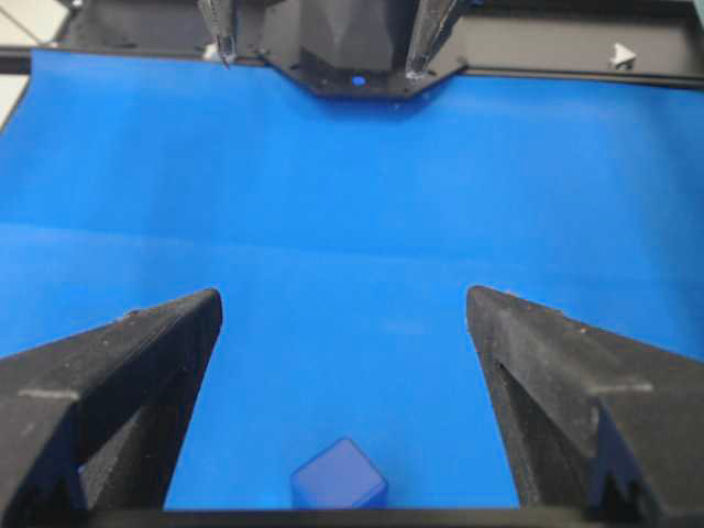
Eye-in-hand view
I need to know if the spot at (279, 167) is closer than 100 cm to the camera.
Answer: yes
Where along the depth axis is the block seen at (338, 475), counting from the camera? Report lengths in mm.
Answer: Roughly 365 mm.
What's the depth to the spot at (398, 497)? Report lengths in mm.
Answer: 412 mm.
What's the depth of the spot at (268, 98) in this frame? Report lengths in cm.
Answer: 65.9 cm from the camera.
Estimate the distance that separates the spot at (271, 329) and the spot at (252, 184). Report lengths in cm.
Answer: 14.9 cm
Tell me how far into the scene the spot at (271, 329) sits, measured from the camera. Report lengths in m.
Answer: Around 0.486 m.
